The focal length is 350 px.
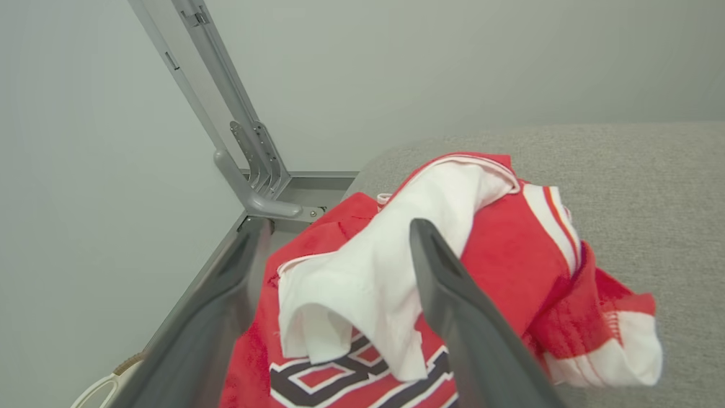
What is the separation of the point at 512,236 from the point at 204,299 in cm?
12.0

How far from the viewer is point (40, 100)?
17.17 inches

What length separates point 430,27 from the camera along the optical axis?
1.735 ft

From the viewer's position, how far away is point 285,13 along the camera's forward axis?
21.37 inches

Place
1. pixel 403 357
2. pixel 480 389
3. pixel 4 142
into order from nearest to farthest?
pixel 480 389 < pixel 403 357 < pixel 4 142

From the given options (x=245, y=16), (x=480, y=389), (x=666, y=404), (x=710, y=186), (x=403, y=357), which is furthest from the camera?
(x=245, y=16)

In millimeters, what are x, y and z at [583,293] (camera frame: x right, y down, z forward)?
(79, 32, 132)

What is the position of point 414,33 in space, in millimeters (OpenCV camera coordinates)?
(77, -254, 538)

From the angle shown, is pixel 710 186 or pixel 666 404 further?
pixel 710 186

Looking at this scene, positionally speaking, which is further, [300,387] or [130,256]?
[130,256]

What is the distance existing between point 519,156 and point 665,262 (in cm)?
12.9

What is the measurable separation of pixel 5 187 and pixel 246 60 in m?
0.404

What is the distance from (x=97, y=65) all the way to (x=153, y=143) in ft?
0.476

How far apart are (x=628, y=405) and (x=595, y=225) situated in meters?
0.112

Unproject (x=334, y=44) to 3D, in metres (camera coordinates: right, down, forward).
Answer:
(-0.045, -0.255, 0.565)

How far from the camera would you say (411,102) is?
62.1 centimetres

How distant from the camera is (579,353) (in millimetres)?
129

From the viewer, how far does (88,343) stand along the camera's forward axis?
1.632 feet

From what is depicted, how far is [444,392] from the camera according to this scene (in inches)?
5.25

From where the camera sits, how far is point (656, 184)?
0.253m

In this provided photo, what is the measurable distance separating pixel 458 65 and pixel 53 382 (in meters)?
0.770

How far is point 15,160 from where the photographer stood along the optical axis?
0.410 meters
